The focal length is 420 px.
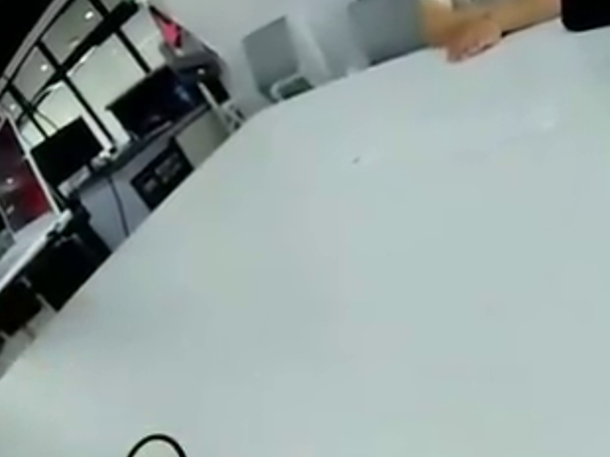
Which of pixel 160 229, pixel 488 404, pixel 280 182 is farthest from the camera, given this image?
pixel 160 229

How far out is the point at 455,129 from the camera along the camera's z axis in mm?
494

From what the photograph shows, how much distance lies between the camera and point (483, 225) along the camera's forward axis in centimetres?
32.1

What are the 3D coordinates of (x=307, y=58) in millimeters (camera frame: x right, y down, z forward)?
(62, -960, 2229)

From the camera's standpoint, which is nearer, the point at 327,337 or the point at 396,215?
the point at 327,337

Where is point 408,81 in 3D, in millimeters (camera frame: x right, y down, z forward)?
(214, -285, 766)

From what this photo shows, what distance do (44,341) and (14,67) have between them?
421.0cm

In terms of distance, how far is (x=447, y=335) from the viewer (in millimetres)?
246

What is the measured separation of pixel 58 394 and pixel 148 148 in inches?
79.72

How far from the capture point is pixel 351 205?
448 mm

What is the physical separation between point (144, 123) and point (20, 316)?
2.092 metres

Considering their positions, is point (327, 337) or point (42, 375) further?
point (42, 375)

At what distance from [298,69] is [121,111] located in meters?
1.755

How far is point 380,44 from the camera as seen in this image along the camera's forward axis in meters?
2.225

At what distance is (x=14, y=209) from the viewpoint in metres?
0.785

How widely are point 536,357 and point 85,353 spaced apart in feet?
1.539

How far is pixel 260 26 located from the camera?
7.501 ft

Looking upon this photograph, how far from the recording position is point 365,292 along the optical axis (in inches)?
12.53

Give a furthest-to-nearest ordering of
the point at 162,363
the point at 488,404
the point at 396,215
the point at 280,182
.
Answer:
the point at 280,182
the point at 396,215
the point at 162,363
the point at 488,404

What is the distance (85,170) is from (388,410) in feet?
9.542

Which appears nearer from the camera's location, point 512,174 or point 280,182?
point 512,174

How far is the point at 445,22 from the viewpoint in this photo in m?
0.890

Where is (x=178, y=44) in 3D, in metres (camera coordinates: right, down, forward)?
(-0.709, -1.161, 2.315)
